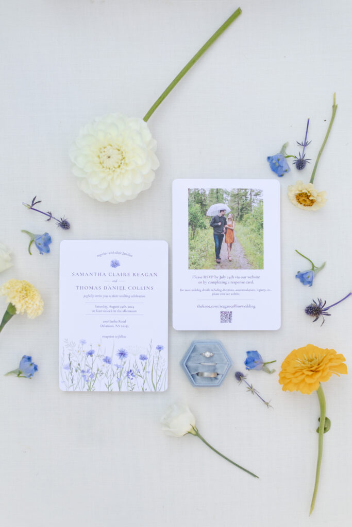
**Question:** How far is the hexagonal ring box at (206, 363) from me, looking through this camera? Give it in meters. Number only.
**Answer:** 0.475

**Question:** Find the depth of the spot at pixel (74, 370). Give it in meters. Number only.
**Answer:** 0.483

**Question:** How much distance lies between the hexagonal ring box at (206, 363) and the small blue floral sprig at (302, 159), point to point? Give it in meters. Number only.
**Answer:** 0.270

**Question:** I need the actual distance from the green flower stem at (320, 442) to the spot at pixel (17, 308), not the on-screen one. Give it in meters. Number only.
**Answer:** 0.382

**Question:** Where along the depth axis is the small blue floral sprig at (302, 159), counting from the camera? Give it in meters. Number only.
**Answer:** 0.491

